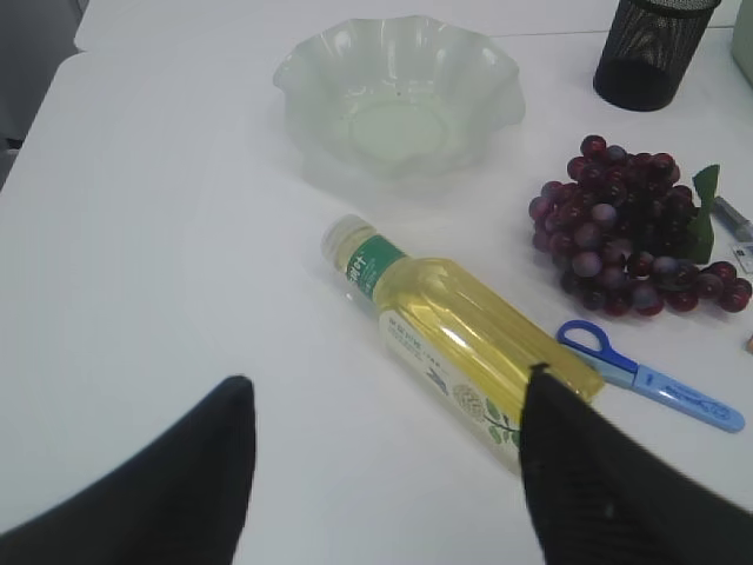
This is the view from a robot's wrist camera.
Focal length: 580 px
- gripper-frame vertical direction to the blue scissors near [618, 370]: Down
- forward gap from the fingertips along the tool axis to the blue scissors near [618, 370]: 23.5 cm
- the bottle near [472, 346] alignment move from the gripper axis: Right: 5.2 cm; down: 9.5 cm
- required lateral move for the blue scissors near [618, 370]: Right
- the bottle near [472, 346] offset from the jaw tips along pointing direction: 20.0 cm
